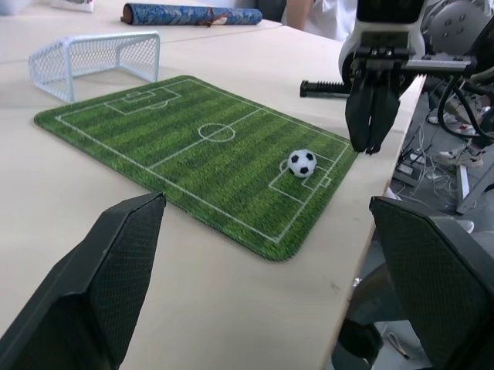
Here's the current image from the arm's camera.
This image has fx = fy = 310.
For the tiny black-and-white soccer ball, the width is 2.3 cm.
